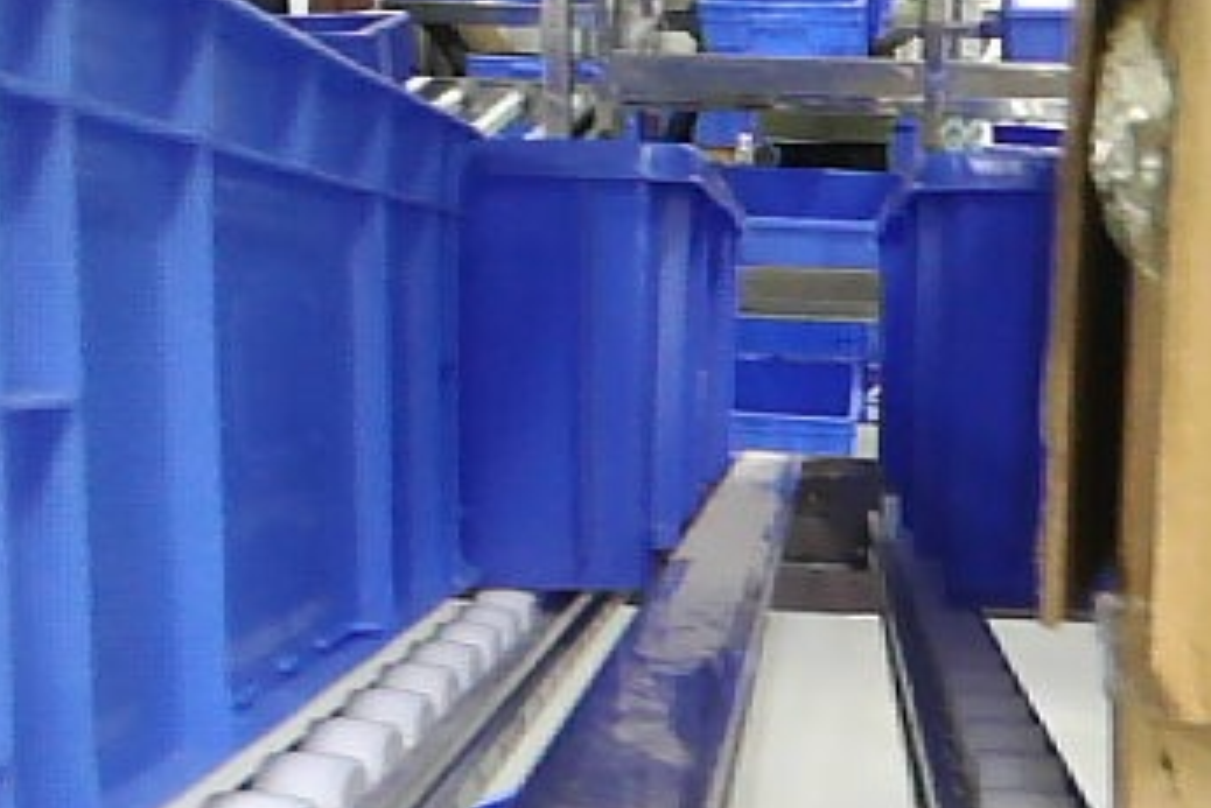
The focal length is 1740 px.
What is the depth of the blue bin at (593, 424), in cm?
67.6
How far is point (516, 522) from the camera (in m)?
0.655
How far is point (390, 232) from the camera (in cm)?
55.8
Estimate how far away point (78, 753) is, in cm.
29.0
